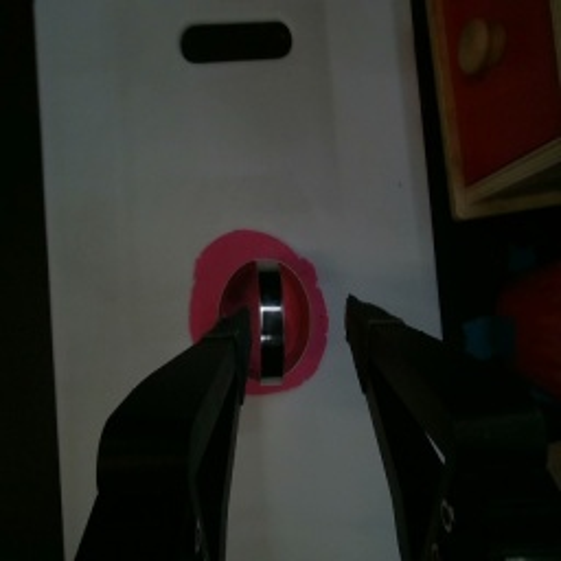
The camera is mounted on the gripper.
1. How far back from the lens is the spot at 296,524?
24.3 cm
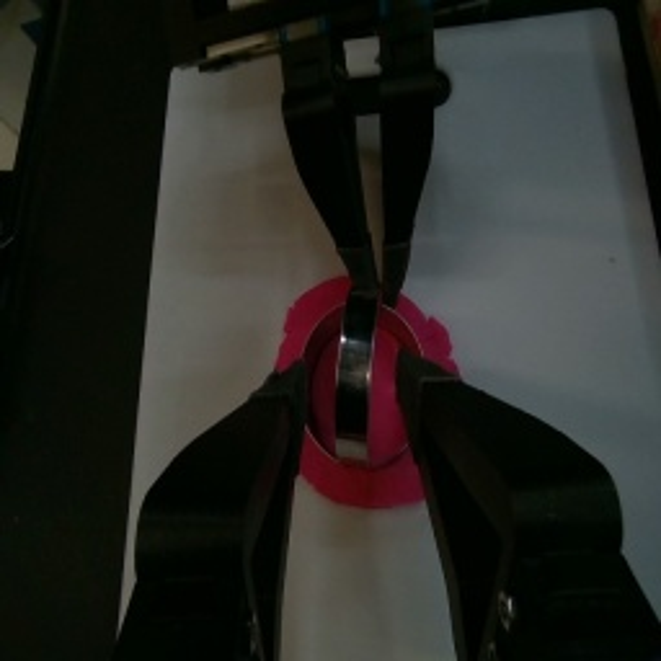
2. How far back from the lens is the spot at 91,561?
21.1 cm
